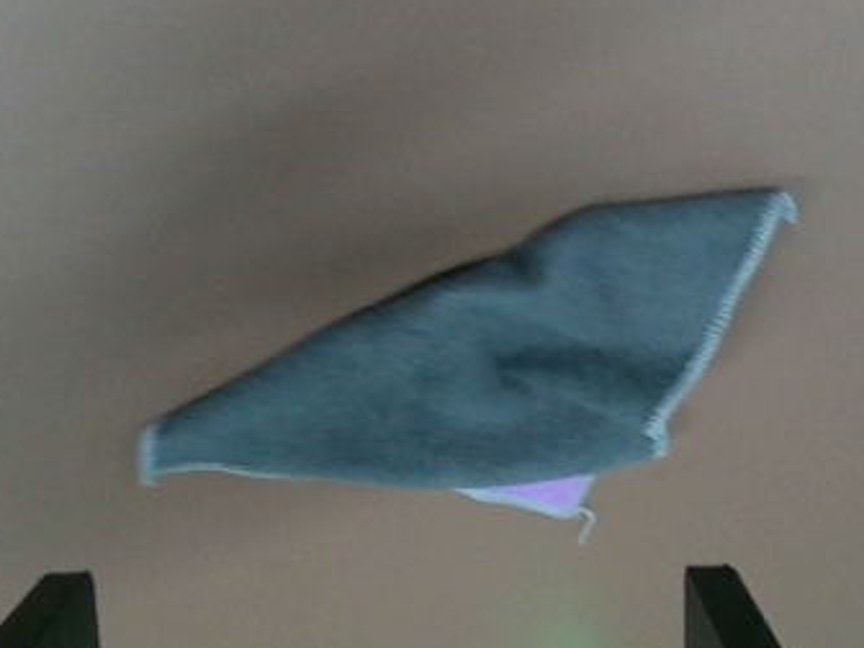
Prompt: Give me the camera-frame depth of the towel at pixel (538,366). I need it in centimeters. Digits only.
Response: 44.2

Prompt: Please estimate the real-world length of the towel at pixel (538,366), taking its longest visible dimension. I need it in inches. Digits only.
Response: 11.0

